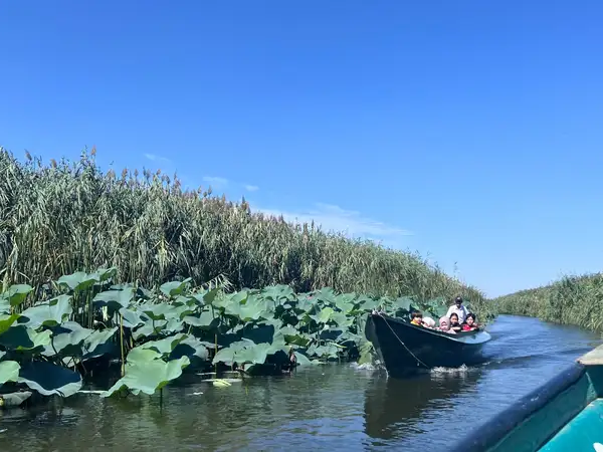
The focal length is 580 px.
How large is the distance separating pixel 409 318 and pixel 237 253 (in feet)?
17.0

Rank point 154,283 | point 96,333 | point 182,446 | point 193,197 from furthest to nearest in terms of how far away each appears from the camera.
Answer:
1. point 193,197
2. point 154,283
3. point 96,333
4. point 182,446

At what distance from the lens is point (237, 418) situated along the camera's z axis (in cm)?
685

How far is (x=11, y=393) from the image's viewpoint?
672 centimetres

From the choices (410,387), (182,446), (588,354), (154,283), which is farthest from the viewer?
(154,283)

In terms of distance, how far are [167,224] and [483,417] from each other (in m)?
8.77

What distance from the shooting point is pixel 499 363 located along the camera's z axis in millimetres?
13164

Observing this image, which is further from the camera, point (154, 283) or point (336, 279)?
point (336, 279)

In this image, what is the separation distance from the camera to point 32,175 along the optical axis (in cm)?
1244

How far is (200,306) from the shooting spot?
9.91m

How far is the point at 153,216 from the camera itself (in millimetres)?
13283

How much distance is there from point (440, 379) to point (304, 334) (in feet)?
9.34

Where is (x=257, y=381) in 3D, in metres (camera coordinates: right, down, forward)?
(-0.69, 2.46, 9.16)

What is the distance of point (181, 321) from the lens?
9.07 metres

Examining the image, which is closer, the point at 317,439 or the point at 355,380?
the point at 317,439

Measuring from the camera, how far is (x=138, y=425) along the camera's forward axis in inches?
253

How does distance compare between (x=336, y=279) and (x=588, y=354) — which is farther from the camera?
(x=336, y=279)

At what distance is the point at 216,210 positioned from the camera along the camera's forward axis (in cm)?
1667

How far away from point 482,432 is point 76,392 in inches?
218

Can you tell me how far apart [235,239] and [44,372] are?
919 centimetres

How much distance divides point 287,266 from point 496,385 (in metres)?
8.64

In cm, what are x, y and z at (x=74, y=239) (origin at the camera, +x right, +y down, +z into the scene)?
(-398, 24, 1036)

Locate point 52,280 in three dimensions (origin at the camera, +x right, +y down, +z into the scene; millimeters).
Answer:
(-3886, 858, 9225)
